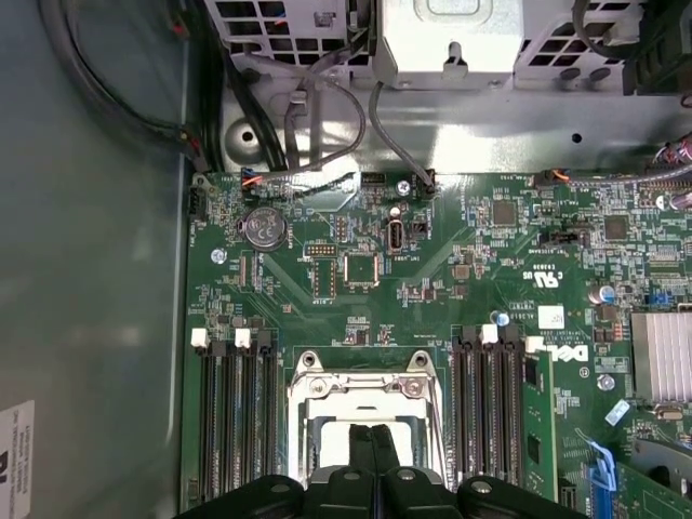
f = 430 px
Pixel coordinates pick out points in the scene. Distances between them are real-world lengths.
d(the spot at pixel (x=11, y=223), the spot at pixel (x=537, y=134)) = 24.1 cm
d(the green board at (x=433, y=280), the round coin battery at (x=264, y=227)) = 8.9 cm
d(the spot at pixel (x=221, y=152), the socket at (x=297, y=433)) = 15.5 cm
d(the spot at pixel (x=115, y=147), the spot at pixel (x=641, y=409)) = 26.5 cm
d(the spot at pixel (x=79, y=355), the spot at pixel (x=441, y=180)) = 17.6 cm
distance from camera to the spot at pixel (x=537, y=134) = 23.9 cm
